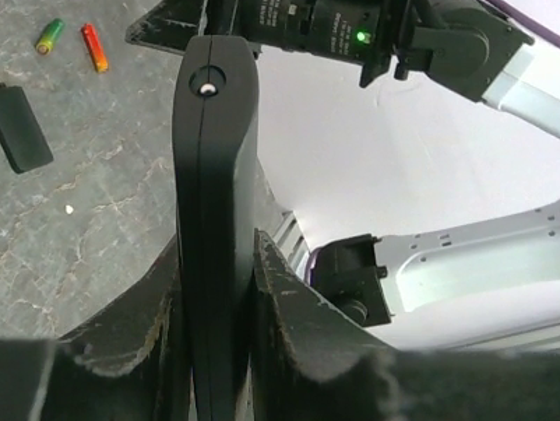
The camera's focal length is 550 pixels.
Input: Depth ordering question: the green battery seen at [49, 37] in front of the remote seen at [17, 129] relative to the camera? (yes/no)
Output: no
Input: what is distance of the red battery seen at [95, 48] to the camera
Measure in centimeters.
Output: 45.9 cm
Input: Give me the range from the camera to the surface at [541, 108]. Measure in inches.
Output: 16.3 in
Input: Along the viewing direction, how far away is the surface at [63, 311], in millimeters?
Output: 337 mm
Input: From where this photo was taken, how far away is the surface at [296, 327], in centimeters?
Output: 8.9 cm
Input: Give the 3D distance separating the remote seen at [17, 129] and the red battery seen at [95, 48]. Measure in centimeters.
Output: 14.9 cm
